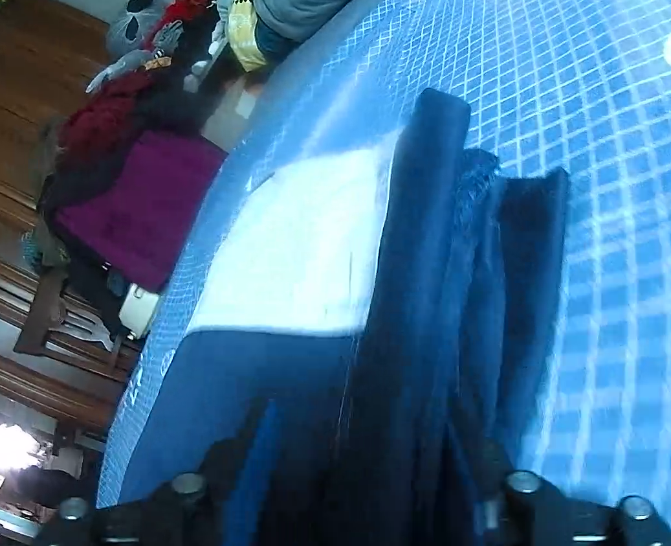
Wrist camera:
point [33, 455] camera range: 222 cm.
est. distance the navy garment at [462, 261] to point [33, 455]: 352 cm.
range to point [629, 244]: 10 cm.
point [508, 67] to point [592, 11] straight line: 7 cm.
farther one between point [508, 67] and the navy garment at [462, 261]: Point [508, 67].
